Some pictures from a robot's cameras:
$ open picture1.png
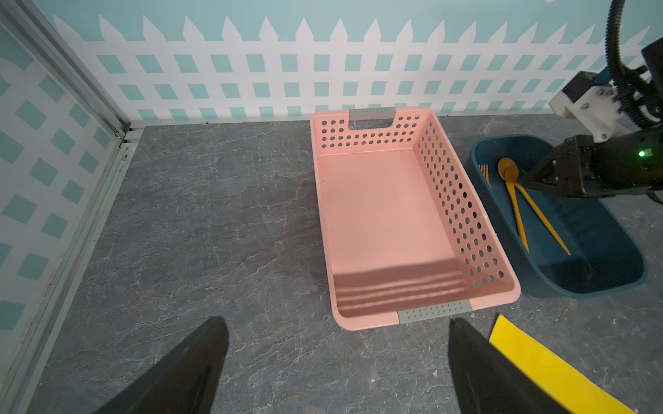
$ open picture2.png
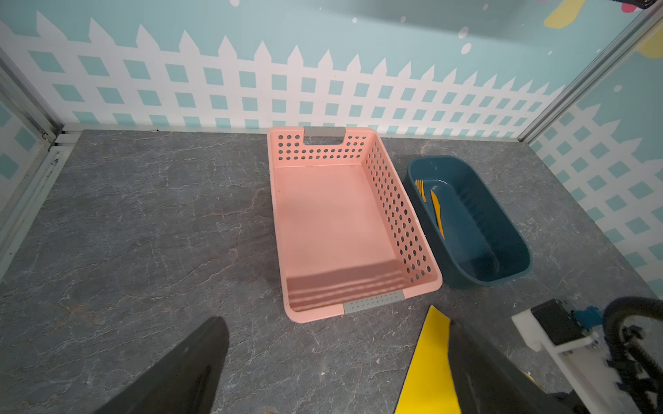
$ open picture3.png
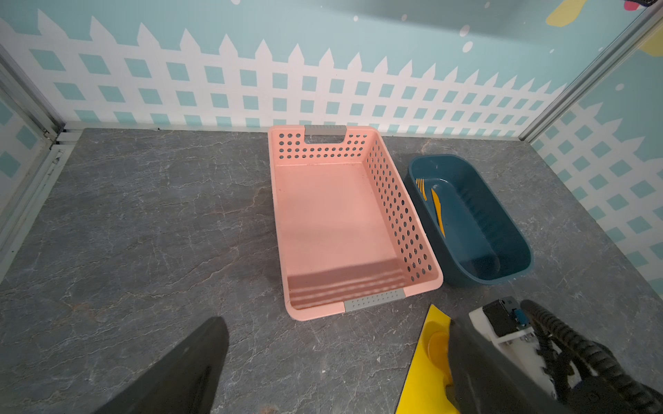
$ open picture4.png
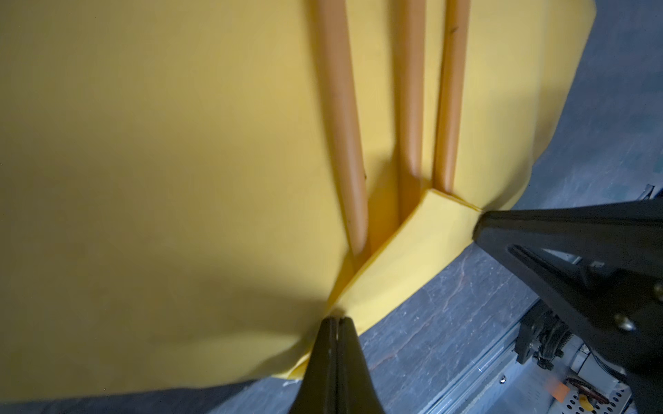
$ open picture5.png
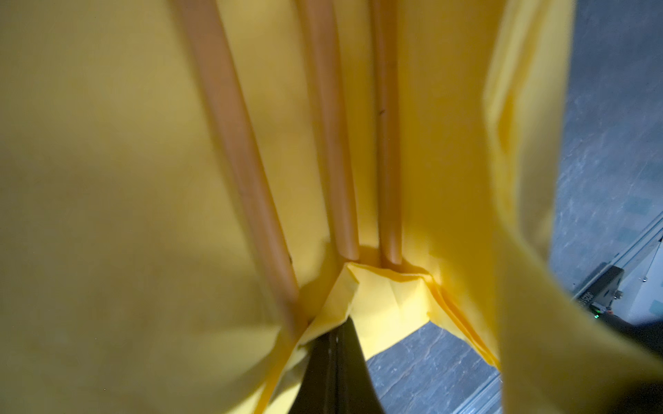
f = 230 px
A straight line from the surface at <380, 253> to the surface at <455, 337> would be 4 in long.
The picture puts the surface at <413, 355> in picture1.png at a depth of 11 in.
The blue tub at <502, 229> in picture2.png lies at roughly 17 in from the camera.
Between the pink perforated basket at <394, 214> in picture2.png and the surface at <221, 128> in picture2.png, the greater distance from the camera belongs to the surface at <221, 128> in picture2.png.
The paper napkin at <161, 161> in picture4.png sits 2 in from the camera.
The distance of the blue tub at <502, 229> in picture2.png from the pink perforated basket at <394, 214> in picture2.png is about 8 in.
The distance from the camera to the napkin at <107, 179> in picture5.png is 2 in.
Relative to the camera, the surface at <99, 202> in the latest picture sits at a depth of 2 in.
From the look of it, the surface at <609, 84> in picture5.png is 6 in from the camera.
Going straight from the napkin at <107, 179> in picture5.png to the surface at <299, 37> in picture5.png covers 2 in.
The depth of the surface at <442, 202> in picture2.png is 20 in.
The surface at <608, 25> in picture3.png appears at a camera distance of 20 in.
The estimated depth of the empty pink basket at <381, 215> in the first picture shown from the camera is 15 in.
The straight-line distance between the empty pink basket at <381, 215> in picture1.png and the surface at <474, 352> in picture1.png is 12 in.
